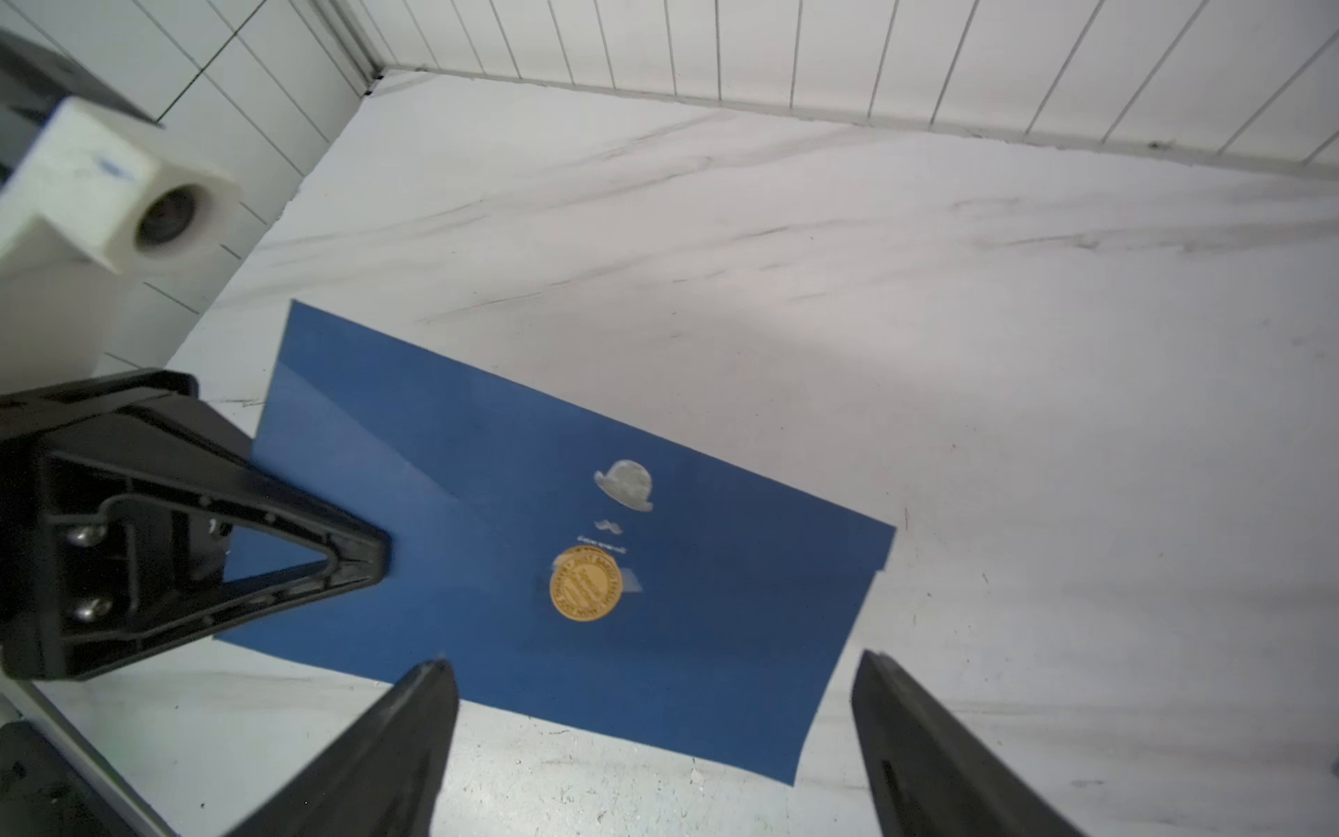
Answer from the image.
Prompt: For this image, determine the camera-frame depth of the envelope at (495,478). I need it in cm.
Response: 14.6 cm.

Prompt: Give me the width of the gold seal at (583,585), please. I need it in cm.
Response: 2.3 cm.

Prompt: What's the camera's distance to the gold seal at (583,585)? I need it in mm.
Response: 153 mm.

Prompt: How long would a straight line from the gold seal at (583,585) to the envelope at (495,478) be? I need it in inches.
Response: 1.7 in.

